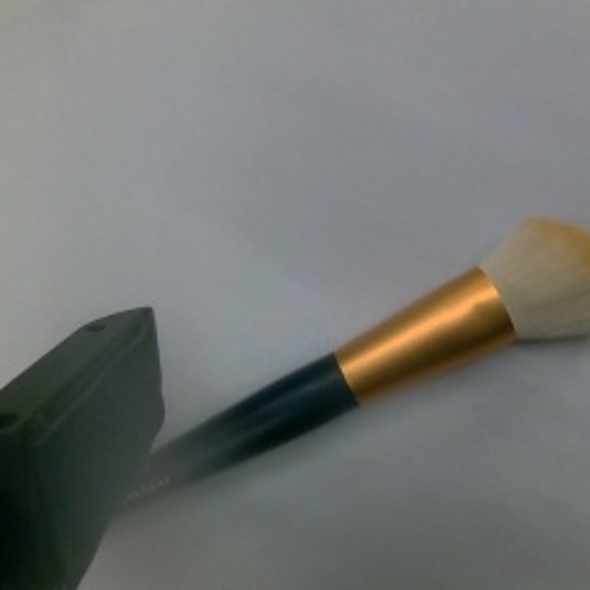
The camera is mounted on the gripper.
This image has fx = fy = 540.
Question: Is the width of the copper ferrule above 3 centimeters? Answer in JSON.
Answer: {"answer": false}

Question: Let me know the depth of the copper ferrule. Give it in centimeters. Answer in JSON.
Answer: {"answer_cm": 14.2}

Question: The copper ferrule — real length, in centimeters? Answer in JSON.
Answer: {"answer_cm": 4.5}

